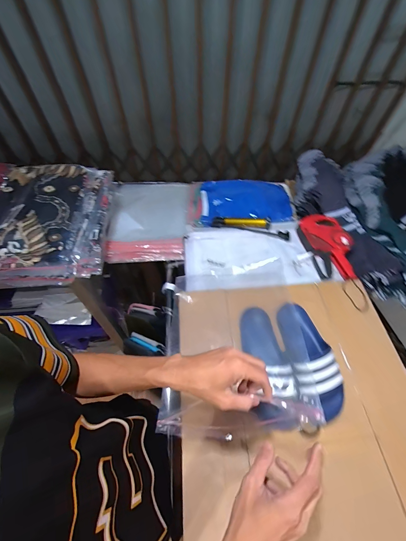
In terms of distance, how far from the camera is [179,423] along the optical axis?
0.444 meters

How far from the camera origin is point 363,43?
133.1 centimetres

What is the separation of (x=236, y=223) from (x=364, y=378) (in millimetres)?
544

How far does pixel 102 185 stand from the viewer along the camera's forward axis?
0.797m

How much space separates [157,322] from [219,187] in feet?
1.841

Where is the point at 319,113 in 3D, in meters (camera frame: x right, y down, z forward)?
(0.754, -1.017, 1.613)

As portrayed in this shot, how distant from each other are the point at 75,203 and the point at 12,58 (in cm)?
110.5

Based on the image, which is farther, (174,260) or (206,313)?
(174,260)

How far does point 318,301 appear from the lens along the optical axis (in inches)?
26.57

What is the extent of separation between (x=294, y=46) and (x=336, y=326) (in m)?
1.554

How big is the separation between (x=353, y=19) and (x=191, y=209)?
52.74 inches

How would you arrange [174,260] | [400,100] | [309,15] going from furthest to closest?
[400,100], [309,15], [174,260]

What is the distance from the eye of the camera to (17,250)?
58.6 centimetres

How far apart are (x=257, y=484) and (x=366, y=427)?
322mm

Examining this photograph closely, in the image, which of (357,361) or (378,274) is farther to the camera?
(378,274)

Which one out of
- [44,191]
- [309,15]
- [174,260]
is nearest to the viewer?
[44,191]

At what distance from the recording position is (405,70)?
1.419 m

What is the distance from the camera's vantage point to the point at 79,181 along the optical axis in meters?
0.749

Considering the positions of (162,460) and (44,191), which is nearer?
(162,460)

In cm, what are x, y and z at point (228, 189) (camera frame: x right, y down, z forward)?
(9.7, -31.1, 95.4)

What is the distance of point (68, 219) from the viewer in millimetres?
662

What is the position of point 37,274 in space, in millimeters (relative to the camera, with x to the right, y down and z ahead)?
(-392, 11, 588)

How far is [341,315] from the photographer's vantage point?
64.7cm
